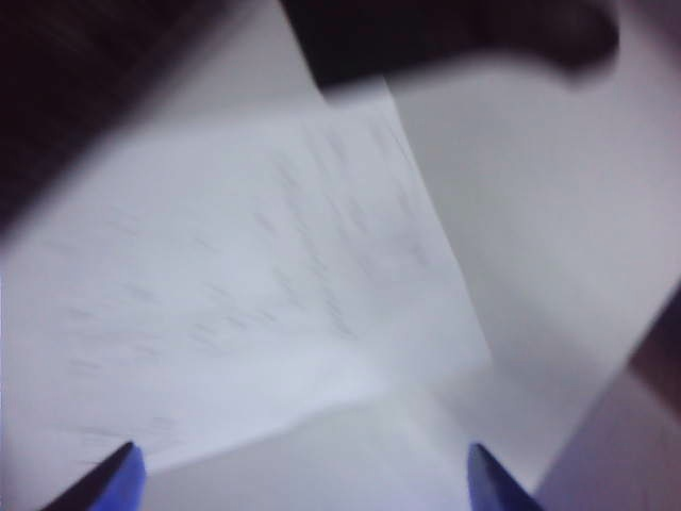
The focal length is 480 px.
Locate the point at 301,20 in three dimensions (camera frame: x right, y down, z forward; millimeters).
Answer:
(-37, -182, 374)

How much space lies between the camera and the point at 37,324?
0.292 meters

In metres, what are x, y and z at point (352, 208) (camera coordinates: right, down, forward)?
(0.002, -0.034, 0.340)

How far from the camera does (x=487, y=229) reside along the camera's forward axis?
0.350 metres

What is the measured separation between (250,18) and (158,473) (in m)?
0.320

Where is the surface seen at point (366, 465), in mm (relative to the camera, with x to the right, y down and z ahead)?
(10, 127, 294)

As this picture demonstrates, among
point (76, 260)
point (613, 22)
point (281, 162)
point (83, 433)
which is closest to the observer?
point (83, 433)

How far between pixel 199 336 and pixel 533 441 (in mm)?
222

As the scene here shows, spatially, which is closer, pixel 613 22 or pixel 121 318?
pixel 121 318

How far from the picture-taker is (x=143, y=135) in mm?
333

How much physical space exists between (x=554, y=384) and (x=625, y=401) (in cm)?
4.9

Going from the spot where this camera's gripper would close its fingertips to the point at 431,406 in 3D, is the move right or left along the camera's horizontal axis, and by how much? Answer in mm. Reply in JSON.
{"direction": "right", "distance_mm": 62}

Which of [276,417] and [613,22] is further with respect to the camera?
[613,22]

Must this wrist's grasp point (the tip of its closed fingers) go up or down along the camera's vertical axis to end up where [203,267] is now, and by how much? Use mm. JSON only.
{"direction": "up", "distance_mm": 31}

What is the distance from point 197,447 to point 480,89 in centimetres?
32.5

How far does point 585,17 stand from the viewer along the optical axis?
0.380 m

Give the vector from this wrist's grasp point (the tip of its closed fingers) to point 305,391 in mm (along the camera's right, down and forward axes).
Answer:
(-18, 46, 206)

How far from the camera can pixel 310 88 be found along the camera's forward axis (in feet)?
1.186

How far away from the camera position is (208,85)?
350mm

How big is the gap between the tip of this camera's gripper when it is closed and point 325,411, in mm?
212

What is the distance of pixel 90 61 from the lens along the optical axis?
0.991 feet

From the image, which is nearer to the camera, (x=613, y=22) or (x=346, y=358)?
(x=346, y=358)

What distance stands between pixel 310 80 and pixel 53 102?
170 mm

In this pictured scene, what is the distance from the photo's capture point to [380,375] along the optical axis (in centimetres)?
31.0

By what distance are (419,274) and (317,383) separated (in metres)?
0.101

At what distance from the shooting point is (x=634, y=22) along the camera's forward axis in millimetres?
424

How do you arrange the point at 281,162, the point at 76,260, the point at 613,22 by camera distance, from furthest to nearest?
1. the point at 613,22
2. the point at 281,162
3. the point at 76,260
